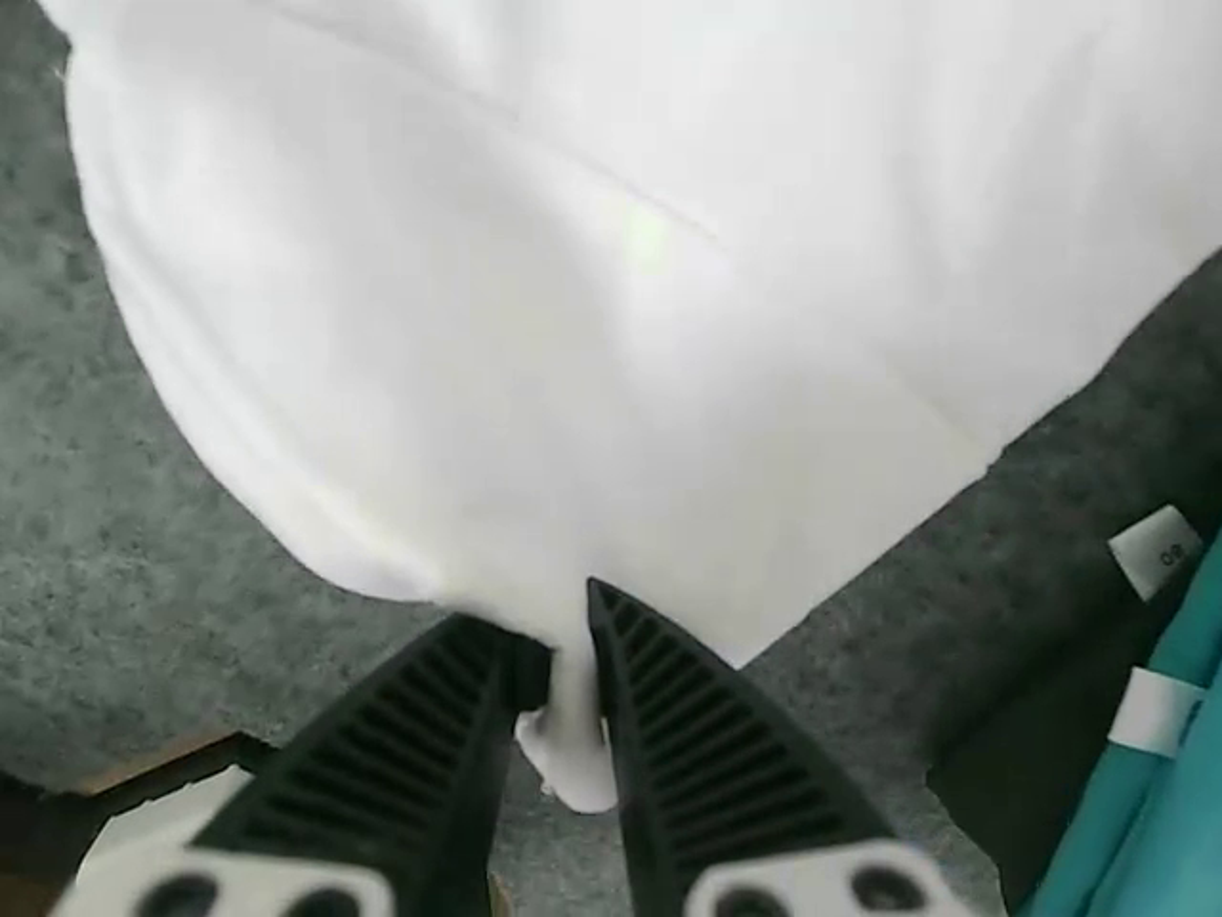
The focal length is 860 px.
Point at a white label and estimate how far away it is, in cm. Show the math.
Location: (1156, 726)
Edges: (1141, 750), (1169, 677)
Apparent size = sqrt((1169 - 1141)^2 + (750 - 677)^2) = 78 px
Real size: about 1.4 cm
Depth = focal length * real size / apparent size = 860 * 1.4 / 78 = 15.4 cm
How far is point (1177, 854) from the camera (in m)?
0.148
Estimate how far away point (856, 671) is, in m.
0.196
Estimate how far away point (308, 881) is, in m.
0.072
